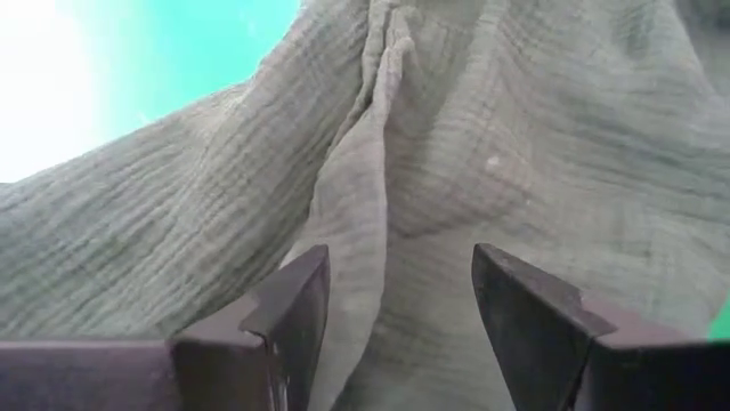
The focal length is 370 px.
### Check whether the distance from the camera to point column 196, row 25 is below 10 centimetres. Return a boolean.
false

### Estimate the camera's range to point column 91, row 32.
18.9 centimetres

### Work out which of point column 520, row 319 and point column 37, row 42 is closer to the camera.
point column 520, row 319

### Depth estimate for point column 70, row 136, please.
17.2 centimetres

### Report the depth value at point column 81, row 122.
17.4 centimetres

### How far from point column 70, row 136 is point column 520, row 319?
20.4 centimetres

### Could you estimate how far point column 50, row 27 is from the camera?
18.9 centimetres

